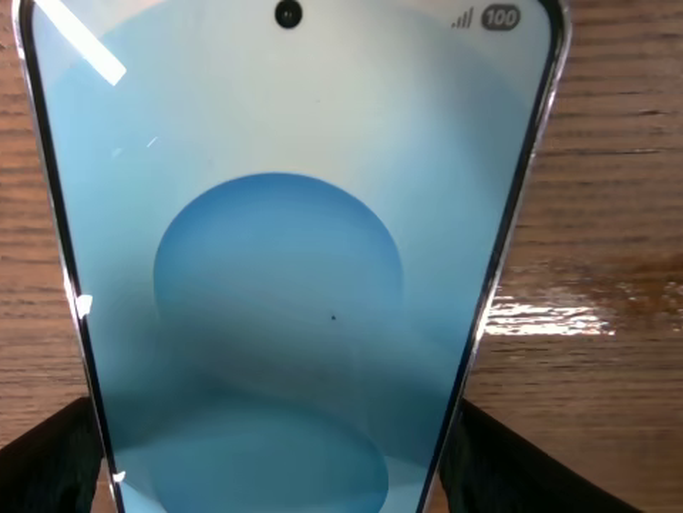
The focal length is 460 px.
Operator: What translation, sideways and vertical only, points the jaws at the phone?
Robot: 0.3 cm right, then 5.9 cm up.
